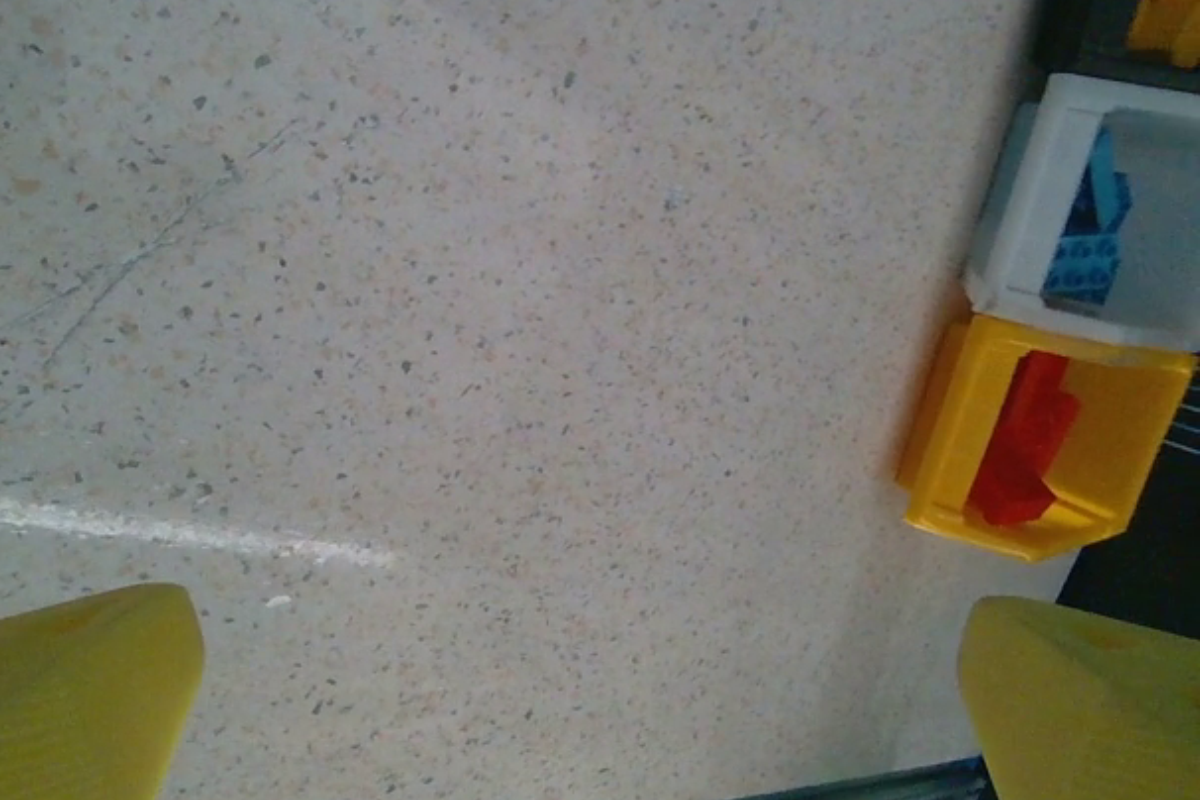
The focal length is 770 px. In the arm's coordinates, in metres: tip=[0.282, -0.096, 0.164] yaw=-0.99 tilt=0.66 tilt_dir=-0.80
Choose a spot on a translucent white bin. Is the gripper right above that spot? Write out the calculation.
Translucent white bin: pixel (1012, 212)
Going straight down, the gripper lands at: (237, 317)
Gap right in the picture ≈ 0.358 m
Gap up in the picture ≈ -0.005 m, after correcting for the viewing angle (in raw pixels, the point is above the landing spot)
Picture right, in the arm's axes = (cos(yaw), sin(yaw)) = (cos(-0.99), sin(-0.99)) = (0.549, -0.836)
Picture up, in the arm's axes = (-sin(yaw), cos(yaw)) = (0.836, 0.549)
Move = gap right * picture right + gap up * picture up = 0.358 * (0.549, -0.836) + (-0.005) * (0.836, 0.549) = (0.192, -0.302) m
New position = tip + move = (0.282, -0.096) + (0.192, -0.302) = (0.474, -0.398) m
Length of the move = sqrt(0.192^2 + (-0.302)^2) = 0.358 m
Lined up (within 0.02 m)? 0.358 >= 0.02, so no
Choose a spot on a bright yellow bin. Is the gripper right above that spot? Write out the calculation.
Bright yellow bin: pixel (943, 440)
Going straight down, the gripper lands at: (237, 317)
Gap right in the picture ≈ 0.329 m
Gap up in the picture ≈ -0.122 m
Picture right, in the arm's axes = (cos(yaw), sin(yaw)) = (cos(-0.99), sin(-0.99)) = (0.549, -0.836)
Picture up, in the arm's axes = (-sin(yaw), cos(yaw)) = (0.836, 0.549)
Move = gap right * picture right + gap up * picture up = 0.329 * (0.549, -0.836) + (-0.122) * (0.836, 0.549) = (0.079, -0.342) m
New position = tip + move = (0.282, -0.096) + (0.079, -0.342) = (0.361, -0.438) m
Length of the move = sqrt(0.079^2 + (-0.342)^2) = 0.351 m
Lined up (within 0.02 m)? 0.351 >= 0.02, so no
